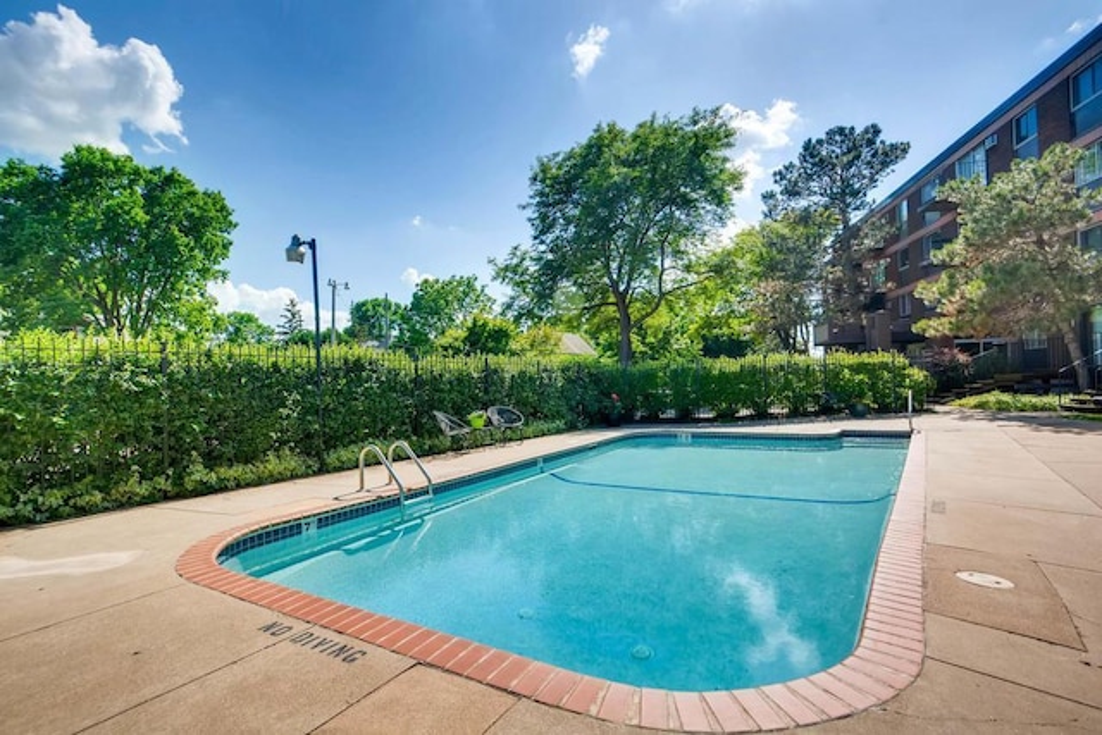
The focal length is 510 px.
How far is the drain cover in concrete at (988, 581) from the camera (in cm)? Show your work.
Edges: (955, 574), (1014, 585)
Physical size ≈ 40.2 cm
Apparent size = √((1014 - 955)² + (585 - 574)²) = 60 px
Depth = focal length × physical size / apparent size = 510 × 40.2 / 60 = 341.7 cm
